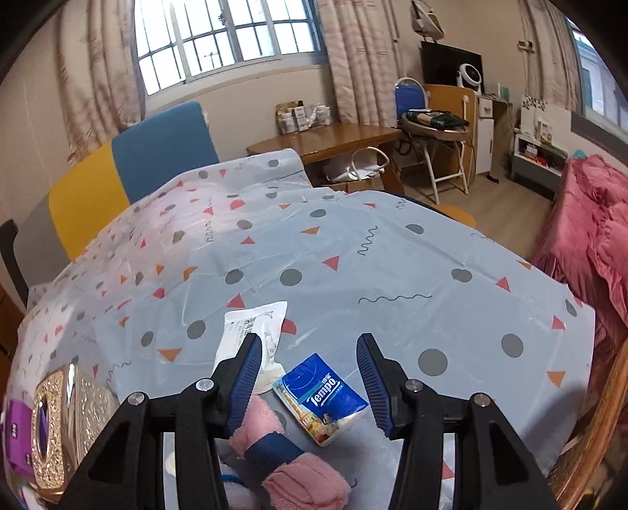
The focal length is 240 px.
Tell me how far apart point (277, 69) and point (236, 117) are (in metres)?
0.362

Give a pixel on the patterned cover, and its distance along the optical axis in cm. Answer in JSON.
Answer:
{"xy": [353, 255], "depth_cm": 35.2}

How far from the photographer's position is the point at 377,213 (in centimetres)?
41.7

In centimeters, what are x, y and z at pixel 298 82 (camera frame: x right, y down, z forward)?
(-5.0, -103.9, 100.0)

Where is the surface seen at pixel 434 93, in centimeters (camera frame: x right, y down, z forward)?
(94.7, -135.4, 124.4)

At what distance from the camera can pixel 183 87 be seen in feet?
2.599

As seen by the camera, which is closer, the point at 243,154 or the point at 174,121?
the point at 174,121

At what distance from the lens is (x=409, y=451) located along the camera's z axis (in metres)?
0.051

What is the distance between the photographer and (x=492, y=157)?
1.450 metres

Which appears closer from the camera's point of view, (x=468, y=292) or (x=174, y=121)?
(x=468, y=292)

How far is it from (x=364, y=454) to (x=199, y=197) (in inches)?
23.88

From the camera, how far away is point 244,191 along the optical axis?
59.1 cm

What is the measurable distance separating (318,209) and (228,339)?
317 millimetres

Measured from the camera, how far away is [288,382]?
0.670 ft

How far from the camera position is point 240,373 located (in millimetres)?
86

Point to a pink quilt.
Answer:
[589,235]

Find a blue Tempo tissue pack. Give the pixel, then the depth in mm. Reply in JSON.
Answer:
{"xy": [324, 396], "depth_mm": 186}

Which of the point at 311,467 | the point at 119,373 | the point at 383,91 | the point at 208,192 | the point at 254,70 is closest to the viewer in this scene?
the point at 311,467

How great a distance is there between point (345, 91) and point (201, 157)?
819 mm

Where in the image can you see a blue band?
(282, 458)

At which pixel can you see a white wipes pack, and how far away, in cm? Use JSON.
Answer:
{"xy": [269, 332], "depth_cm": 25.1}

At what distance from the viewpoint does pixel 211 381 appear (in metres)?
0.077
